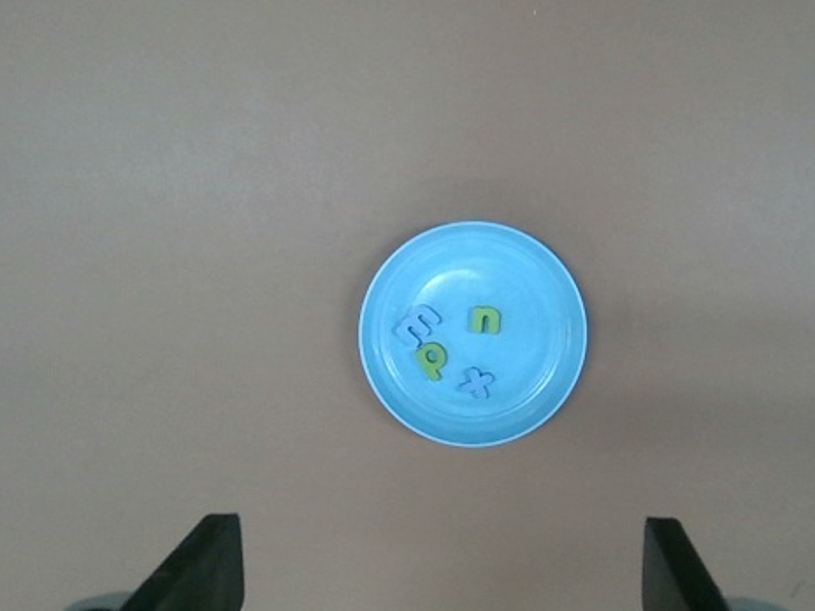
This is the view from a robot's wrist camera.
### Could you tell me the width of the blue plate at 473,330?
19.8 cm

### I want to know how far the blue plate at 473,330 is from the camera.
61.6 cm

